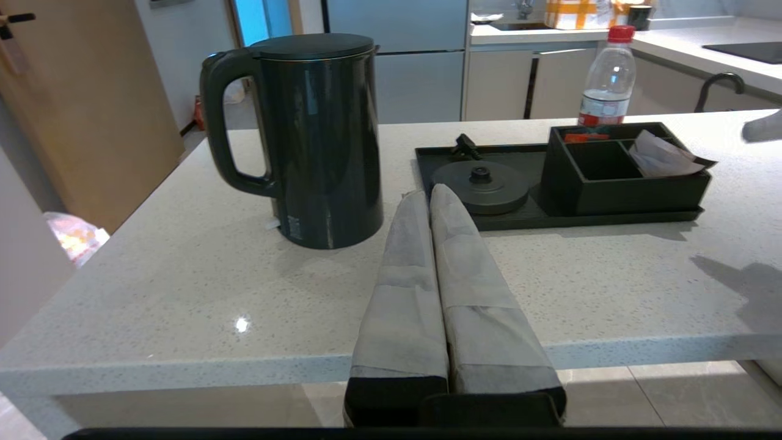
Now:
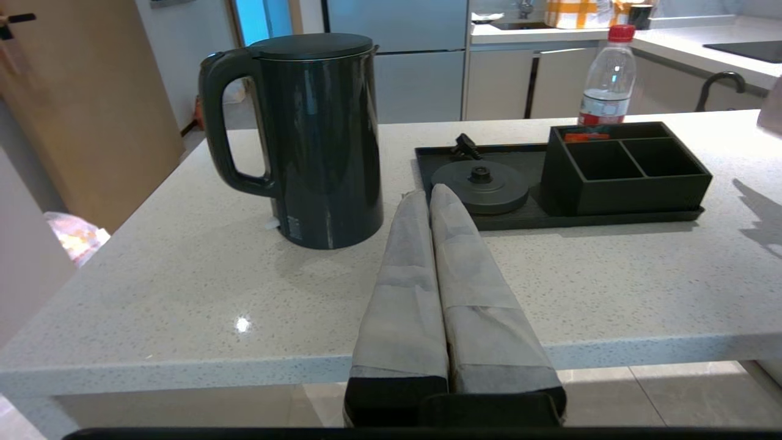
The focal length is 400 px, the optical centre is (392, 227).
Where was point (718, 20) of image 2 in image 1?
[717, 21]
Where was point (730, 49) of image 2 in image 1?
[729, 50]
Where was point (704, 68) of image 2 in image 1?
[703, 69]
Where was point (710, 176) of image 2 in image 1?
[708, 176]
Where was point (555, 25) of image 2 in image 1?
[554, 26]
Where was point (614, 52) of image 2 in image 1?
[613, 53]
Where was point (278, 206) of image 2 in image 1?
[279, 206]
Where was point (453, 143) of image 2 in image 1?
[453, 143]
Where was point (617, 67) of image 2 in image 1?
[616, 68]
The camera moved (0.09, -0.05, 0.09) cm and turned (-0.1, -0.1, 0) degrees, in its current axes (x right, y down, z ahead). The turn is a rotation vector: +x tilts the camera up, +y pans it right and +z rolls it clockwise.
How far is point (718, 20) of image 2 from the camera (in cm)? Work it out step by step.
Same point in image 1: (717, 21)
Lens distortion: small
With the camera's turn undone = (717, 21) rotated by (0.1, 0.1, 0) degrees = (718, 20)
Parallax in x = 718 - 718 = 0 px, too small to triangulate
Estimated depth ≈ 183.6 cm
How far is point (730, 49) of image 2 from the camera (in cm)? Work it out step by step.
Same point in image 1: (729, 50)
Lens distortion: small
With the camera's turn undone = (729, 50) rotated by (0.1, 0.1, 0) degrees = (730, 49)
Parallax in x = 730 - 730 = 0 px, too small to triangulate
Estimated depth ≈ 139.7 cm
